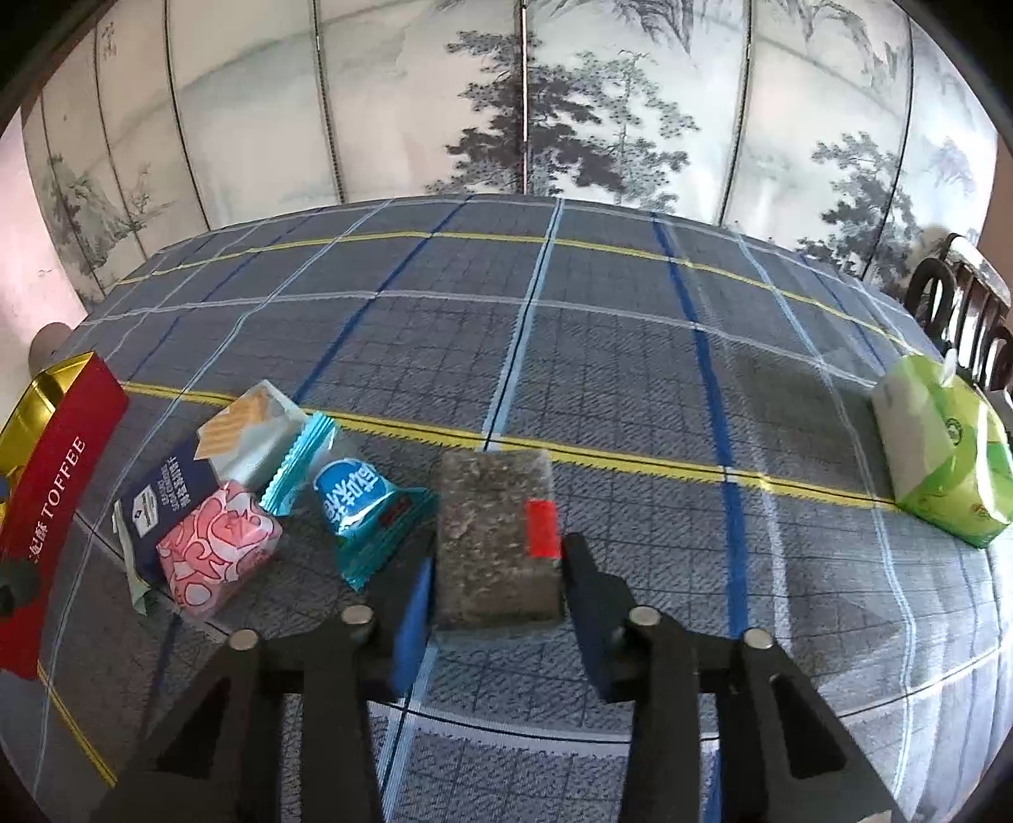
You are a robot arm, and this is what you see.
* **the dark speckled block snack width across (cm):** 3
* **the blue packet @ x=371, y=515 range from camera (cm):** 12
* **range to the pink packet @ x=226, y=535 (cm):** 11
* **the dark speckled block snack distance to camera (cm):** 10
